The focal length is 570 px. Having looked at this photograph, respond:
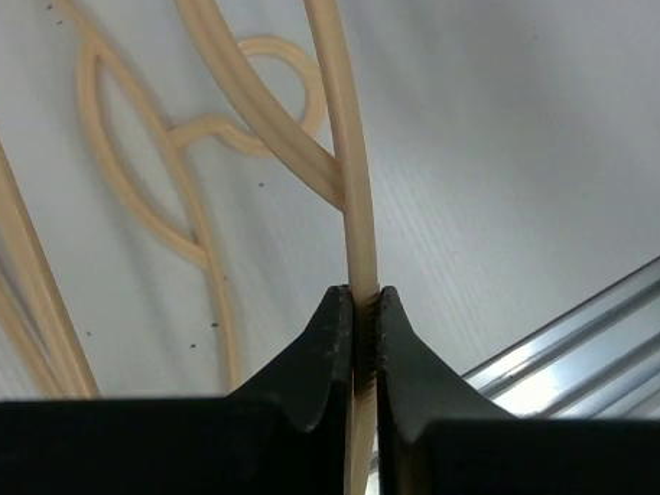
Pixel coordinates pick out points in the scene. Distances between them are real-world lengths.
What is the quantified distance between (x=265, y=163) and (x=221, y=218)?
0.124 ft

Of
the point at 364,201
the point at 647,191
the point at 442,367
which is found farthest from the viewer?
the point at 647,191

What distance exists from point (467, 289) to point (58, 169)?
23.0 cm

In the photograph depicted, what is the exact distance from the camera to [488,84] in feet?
1.073

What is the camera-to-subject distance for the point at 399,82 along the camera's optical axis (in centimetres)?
31.9

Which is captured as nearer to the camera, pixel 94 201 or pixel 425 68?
pixel 94 201

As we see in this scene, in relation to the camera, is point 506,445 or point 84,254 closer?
point 506,445

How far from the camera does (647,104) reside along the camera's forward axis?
34.4cm

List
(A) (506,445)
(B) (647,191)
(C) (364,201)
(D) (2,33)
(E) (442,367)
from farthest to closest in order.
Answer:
(B) (647,191) > (D) (2,33) > (C) (364,201) > (E) (442,367) > (A) (506,445)

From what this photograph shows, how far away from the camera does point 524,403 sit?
0.330 meters

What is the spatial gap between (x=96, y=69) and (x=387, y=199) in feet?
0.551

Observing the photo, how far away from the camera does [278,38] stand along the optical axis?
0.306 metres

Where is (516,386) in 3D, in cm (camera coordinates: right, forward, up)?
(11.0, 32.9, -8.2)

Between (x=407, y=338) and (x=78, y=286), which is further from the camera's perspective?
(x=78, y=286)

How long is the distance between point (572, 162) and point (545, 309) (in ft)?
0.300

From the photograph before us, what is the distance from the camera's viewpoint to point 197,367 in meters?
0.303

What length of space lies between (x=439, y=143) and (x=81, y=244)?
0.660 ft

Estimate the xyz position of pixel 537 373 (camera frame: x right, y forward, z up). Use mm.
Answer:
(124, 331, -75)

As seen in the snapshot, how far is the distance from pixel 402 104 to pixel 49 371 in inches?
9.20

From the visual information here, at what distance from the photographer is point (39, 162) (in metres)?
0.289

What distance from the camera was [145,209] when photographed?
0.294 metres

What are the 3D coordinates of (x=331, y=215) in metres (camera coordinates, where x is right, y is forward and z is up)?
(0.001, 0.313, 0.018)

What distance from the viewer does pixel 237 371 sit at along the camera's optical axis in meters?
0.301
